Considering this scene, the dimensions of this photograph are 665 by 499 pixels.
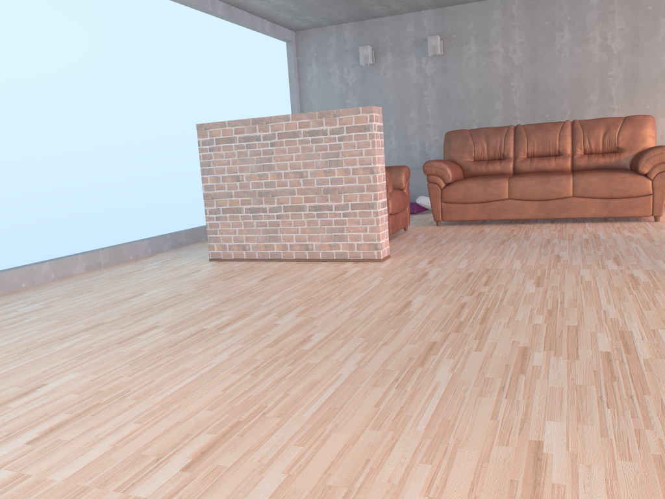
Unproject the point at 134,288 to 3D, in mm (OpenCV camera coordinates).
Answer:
(-1255, 245, 3654)

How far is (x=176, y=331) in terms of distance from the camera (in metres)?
2.61

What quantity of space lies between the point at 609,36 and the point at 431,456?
6.47 meters

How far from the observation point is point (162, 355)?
2279mm

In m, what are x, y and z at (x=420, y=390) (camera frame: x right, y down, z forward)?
(0.27, 0.43, 1.77)

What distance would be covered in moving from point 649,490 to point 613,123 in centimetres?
529

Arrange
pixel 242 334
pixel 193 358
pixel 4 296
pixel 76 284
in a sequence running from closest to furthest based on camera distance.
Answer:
1. pixel 193 358
2. pixel 242 334
3. pixel 4 296
4. pixel 76 284

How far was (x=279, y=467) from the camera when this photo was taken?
137 centimetres

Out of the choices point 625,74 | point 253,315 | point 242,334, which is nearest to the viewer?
point 242,334

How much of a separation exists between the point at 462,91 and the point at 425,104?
48cm

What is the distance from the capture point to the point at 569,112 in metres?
6.70

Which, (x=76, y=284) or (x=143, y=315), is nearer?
(x=143, y=315)

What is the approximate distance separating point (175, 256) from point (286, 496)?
153 inches

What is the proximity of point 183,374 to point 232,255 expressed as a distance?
2.44 metres

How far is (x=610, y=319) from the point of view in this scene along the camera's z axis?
2.34 m

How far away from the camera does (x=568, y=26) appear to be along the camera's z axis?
6.56 metres

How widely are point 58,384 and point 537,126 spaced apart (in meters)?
5.32

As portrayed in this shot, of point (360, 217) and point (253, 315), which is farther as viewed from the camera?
point (360, 217)

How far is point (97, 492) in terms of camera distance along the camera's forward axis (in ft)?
4.32

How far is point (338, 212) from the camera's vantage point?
4.05m

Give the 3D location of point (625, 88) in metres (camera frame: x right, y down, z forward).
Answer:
(3.28, -1.80, 6.45)

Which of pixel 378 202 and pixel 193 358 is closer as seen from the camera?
pixel 193 358

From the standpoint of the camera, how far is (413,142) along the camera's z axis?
7442 mm
